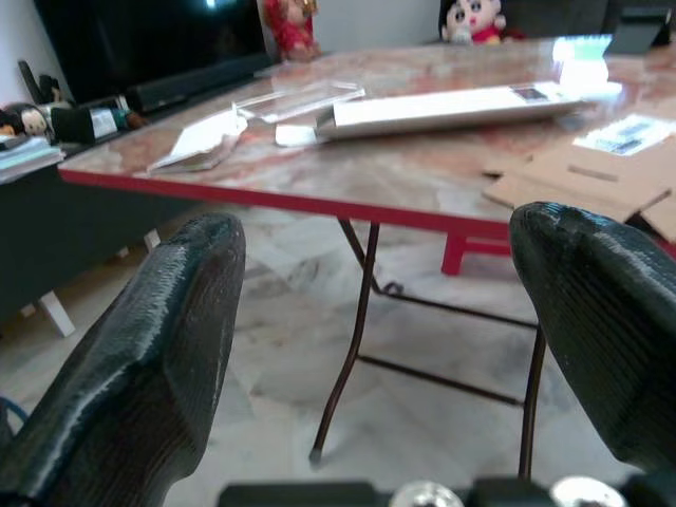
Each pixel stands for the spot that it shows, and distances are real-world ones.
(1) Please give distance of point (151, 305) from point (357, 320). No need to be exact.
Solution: 91 cm.
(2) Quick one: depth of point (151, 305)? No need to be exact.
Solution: 6 cm.
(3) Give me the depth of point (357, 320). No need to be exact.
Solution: 96 cm.
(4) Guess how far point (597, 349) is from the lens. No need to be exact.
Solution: 7 cm.
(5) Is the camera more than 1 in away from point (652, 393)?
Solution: Yes.
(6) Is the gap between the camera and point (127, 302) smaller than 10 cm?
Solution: Yes.
